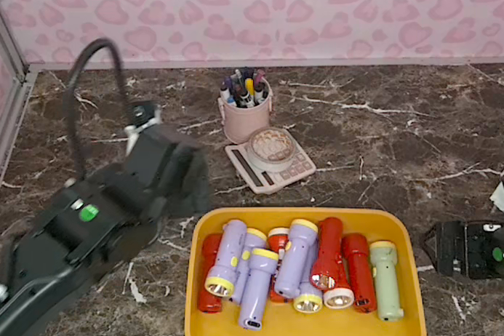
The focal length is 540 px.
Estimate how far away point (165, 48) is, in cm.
123.9
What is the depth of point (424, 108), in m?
1.153
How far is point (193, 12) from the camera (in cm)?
116.5
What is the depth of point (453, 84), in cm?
119.3
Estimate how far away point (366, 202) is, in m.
1.007
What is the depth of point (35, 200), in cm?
101.9
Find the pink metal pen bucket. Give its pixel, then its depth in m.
(243, 126), 1.066 m
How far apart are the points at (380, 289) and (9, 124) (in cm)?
83.2
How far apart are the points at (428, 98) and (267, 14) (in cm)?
39.0
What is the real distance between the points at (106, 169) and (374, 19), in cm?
72.3
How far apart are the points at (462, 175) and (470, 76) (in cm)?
27.9
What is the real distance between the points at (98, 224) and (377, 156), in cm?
70.0
